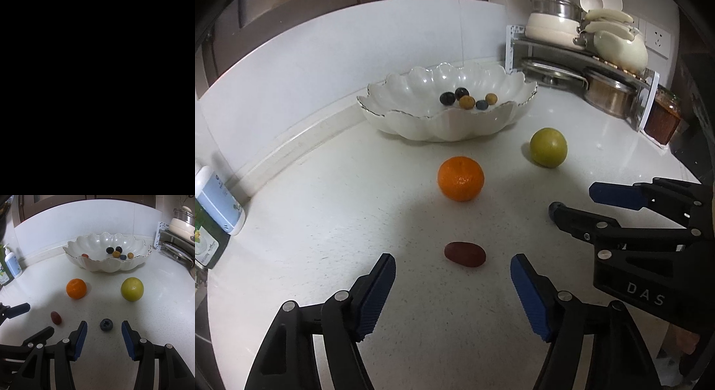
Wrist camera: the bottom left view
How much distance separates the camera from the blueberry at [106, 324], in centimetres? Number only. 14.4
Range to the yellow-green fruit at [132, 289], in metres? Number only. 0.163
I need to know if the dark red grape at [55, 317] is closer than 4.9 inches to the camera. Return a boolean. False
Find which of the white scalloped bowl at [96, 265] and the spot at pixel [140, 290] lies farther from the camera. white scalloped bowl at [96, 265]
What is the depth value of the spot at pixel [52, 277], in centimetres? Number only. 27.5
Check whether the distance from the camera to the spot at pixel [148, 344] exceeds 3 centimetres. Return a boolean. True
